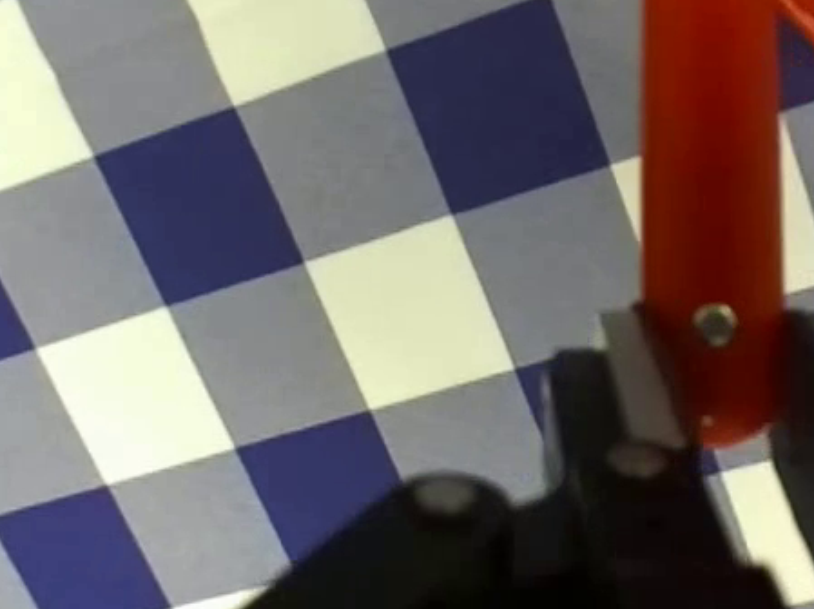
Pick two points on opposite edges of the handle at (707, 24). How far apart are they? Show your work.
True size ≈ 1.6 cm
Edge pixels: (644, 24), (773, 24)
Apparent size = 773 - 644 = 129 px
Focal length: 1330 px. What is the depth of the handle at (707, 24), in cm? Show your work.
Distance from the camera = focal length * true size / apparent size = 1330 * 1.6 / 129 = 16.5 cm
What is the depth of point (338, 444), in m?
0.354
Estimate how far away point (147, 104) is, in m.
0.327
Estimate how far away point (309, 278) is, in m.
0.337
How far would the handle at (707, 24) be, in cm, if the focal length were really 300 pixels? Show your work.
Distance from the camera = focal length * true size / apparent size = 300 * 1.6 / 129 = 3.7 cm
